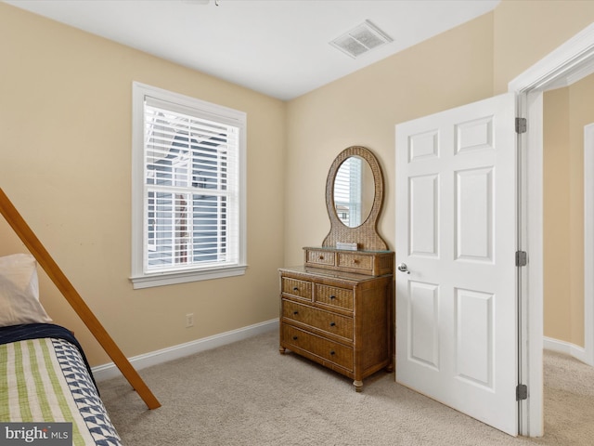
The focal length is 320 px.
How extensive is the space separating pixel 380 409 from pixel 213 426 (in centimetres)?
112

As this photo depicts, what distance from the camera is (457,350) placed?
2.19 meters

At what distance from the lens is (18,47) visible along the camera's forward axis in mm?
2268

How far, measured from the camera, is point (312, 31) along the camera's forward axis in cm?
252

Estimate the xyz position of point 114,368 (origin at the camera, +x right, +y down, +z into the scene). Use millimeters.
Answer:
(-1519, 1210, 2660)

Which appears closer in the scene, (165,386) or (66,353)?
(66,353)

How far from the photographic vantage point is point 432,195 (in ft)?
7.66

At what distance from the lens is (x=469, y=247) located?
2.12m

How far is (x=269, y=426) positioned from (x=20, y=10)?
3330 mm

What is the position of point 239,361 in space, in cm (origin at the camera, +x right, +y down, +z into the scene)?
(-53, 128, 295)

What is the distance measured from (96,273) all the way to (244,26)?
2293mm

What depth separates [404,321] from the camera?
8.24ft

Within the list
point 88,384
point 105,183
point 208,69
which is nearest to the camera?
point 88,384

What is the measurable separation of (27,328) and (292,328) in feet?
6.43

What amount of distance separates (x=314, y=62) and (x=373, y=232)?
5.57 ft

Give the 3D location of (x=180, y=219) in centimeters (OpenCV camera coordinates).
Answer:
(-113, -3, 310)

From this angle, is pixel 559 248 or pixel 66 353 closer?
pixel 66 353

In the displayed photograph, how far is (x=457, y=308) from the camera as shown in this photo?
2182mm

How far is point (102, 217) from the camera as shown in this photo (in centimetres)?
264

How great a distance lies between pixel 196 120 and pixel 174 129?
25 cm

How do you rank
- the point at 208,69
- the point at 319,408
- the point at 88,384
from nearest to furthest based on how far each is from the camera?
1. the point at 88,384
2. the point at 319,408
3. the point at 208,69

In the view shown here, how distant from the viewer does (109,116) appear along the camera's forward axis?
105 inches

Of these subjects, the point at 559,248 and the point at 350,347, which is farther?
the point at 559,248
